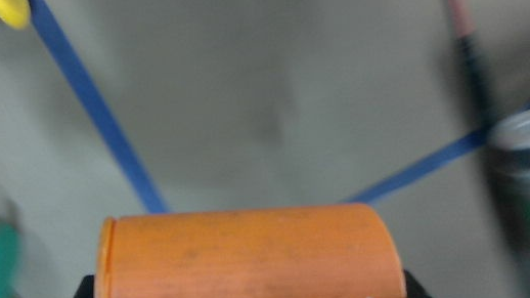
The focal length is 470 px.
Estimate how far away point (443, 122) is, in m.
0.274
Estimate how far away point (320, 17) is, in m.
0.262
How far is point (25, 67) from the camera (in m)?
0.248
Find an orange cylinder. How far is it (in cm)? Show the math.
Pixel: (295, 283)
Endpoints: (96, 282), (403, 282)
Size in the image = 403 - 96 = 307 px
Physical size ~ 7.6 cm
Distance = focal length * physical size / size in the image = 470 * 7.6 / 307 = 11.6 cm
